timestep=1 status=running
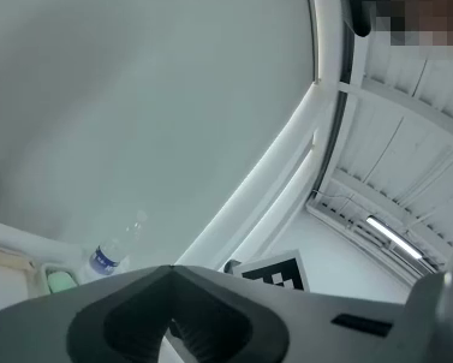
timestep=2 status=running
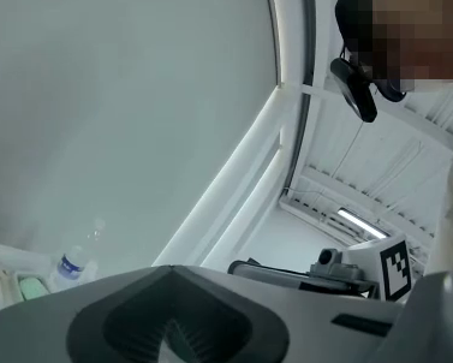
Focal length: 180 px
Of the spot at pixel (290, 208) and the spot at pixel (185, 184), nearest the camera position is the spot at pixel (185, 184).
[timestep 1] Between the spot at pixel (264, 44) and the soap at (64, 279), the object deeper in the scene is the spot at pixel (264, 44).
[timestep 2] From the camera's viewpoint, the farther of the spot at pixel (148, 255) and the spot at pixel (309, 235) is the spot at pixel (309, 235).
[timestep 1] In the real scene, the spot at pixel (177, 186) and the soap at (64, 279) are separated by 22.2 inches, point to point.
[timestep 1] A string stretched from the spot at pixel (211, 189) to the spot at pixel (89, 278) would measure 30.0 inches.
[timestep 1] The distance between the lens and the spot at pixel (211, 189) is 39.1 inches.
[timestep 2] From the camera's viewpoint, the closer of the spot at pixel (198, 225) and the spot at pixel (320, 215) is the spot at pixel (198, 225).
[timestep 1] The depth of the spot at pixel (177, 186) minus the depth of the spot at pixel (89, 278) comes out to 19.3 inches.
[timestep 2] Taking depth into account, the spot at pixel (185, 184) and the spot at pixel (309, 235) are 135.4 inches apart.
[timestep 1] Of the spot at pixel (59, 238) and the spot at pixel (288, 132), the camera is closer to the spot at pixel (59, 238).
